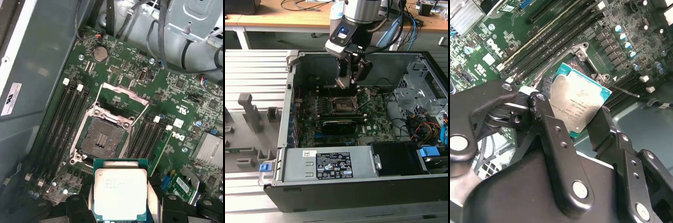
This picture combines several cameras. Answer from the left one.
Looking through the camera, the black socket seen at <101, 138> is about 272 mm away.
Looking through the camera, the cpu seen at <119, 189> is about 141 mm away.
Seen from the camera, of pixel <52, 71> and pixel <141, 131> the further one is pixel <141, 131>.
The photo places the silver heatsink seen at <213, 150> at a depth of 271 mm.
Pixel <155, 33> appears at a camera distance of 280 mm.
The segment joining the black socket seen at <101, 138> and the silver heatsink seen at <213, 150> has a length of 168 mm.
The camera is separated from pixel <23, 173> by 279 mm.
